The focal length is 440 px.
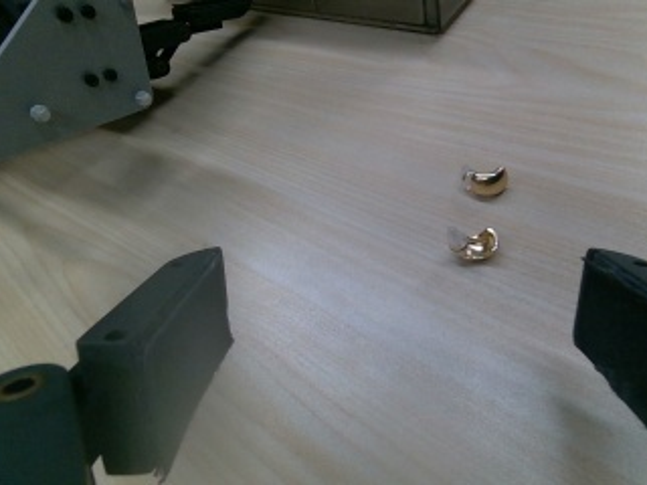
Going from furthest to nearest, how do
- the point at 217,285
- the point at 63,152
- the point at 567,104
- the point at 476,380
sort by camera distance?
the point at 63,152 → the point at 567,104 → the point at 476,380 → the point at 217,285

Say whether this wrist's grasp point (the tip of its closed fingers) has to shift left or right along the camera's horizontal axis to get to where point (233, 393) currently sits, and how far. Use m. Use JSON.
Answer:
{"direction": "left", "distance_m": 0.046}

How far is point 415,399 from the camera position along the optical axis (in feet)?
0.392

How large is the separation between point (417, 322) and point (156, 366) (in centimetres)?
8.4

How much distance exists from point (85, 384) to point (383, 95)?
0.563ft

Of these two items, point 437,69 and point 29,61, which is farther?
point 437,69

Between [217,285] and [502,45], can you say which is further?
[502,45]

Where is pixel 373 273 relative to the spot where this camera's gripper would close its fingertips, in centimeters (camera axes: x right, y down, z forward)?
(-0.2, 0.4, 3.6)

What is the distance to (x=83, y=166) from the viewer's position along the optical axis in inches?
9.23

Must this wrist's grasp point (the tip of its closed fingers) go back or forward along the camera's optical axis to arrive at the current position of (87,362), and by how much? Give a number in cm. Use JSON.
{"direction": "back", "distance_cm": 4.8}

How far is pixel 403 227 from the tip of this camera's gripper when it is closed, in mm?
46

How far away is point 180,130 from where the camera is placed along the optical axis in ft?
0.750

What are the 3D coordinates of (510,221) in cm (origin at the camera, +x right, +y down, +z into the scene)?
(6.3, -0.7, 14.3)

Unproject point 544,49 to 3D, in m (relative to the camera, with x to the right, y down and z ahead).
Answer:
(0.098, -0.086, 0.186)

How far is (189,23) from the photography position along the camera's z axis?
241 mm

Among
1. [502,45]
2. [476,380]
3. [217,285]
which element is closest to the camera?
[217,285]

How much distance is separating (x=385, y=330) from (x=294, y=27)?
0.201m

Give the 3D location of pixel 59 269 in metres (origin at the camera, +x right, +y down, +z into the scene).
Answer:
(-0.109, 0.011, 0.193)

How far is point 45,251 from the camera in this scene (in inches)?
7.97

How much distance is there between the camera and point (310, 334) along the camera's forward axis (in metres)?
0.141

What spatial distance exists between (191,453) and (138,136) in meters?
0.168

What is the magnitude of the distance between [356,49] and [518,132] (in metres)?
0.103

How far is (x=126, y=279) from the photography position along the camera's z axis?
178 millimetres

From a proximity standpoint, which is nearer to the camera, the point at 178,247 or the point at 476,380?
the point at 476,380

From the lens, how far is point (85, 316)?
173 millimetres

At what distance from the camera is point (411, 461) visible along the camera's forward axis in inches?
4.37
